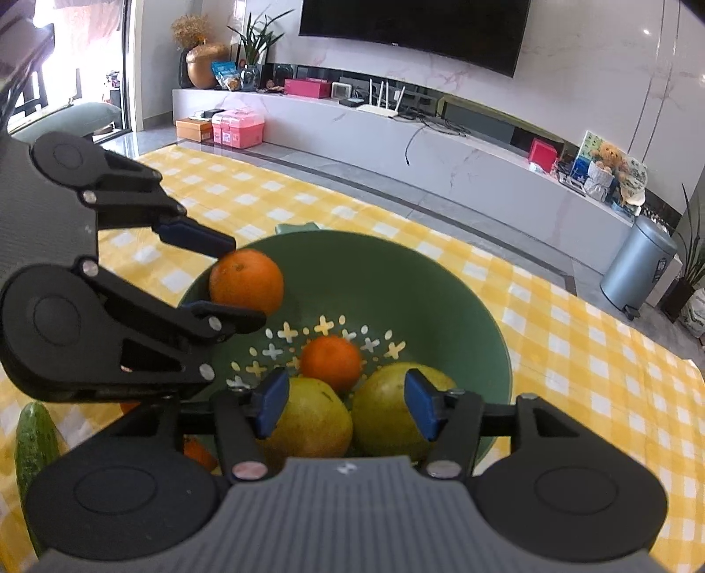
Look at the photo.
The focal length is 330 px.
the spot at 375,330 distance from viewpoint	27.8cm
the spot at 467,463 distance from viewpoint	5.7cm
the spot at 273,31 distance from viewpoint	157.0cm
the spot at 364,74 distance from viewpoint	156.0cm
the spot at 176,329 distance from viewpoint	11.9cm
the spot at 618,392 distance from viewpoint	26.4cm
